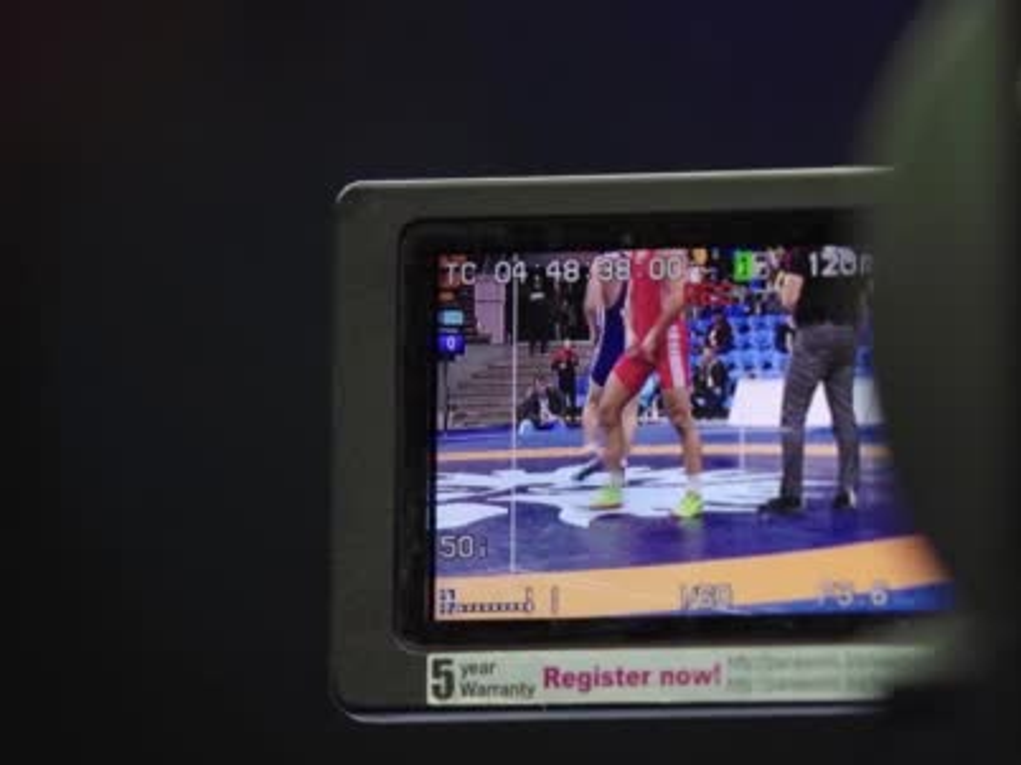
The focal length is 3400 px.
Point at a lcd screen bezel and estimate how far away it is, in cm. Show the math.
Pixel: (427, 412)
Opposite edges: (560, 641), (580, 214)
Apparent span = sqrt((580 - 560)^2 + (641 - 214)^2) = 427 px
Physical span ≈ 4.9 cm
Distance from the camera = focal length * physical span / apparent span = 3400 * 4.9 / 427 = 39.0 cm
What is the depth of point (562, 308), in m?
0.387
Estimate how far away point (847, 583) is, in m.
0.383
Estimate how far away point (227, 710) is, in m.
0.399
